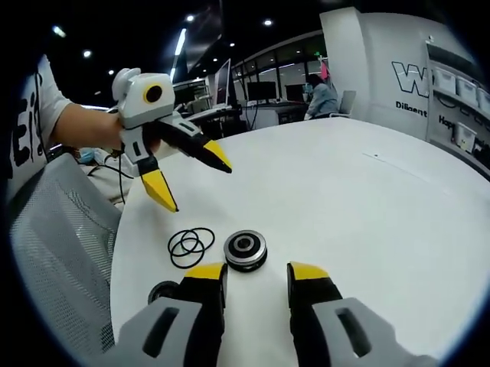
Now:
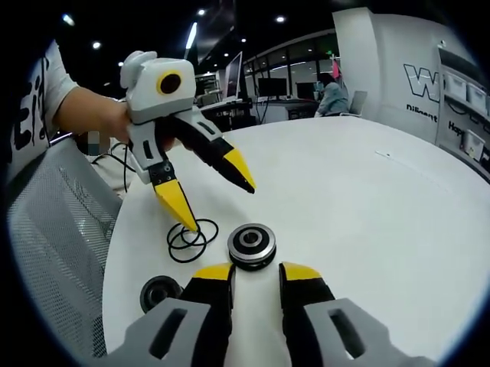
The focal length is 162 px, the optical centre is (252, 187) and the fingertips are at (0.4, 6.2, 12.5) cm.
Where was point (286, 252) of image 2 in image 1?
[277, 255]
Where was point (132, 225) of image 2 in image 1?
[134, 234]
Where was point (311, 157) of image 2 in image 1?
[300, 162]
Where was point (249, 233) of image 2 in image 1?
[242, 239]
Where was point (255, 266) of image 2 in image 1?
[248, 268]
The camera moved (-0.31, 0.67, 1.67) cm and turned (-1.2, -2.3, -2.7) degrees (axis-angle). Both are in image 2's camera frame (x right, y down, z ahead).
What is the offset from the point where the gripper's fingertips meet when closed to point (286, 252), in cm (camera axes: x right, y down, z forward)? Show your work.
In image 1: (277, 255)
Lens distortion: small
Without the rotation = (277, 255) rotated by (1.2, 2.3, 2.7) degrees = (280, 253)
Shift in x = 280 - 286 = -6 px, too small to triangulate
Depth by eye ~ 13.8 cm
Right of the camera ~ 3.1 cm
Down from the camera ~ 5.9 cm
From the fingertips = (right, down, depth) - fingertips = (3.1, 5.9, 13.8) - (0.4, 6.2, 12.5) = (2.7, -0.3, 1.3) cm
Would closing now pinch that exact spot? maybe
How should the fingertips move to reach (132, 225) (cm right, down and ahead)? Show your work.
In image 1: (134, 234)
Lens distortion: too large to triangulate
Depth by eye ~ 18.7 cm
Right of the camera ~ -17.7 cm
Down from the camera ~ 5.5 cm
From the fingertips = (right, down, depth) - fingertips = (-17.7, 5.5, 18.7) - (0.4, 6.2, 12.5) = (-18.1, -0.7, 6.2) cm
Would closing now pinch that exact spot? no
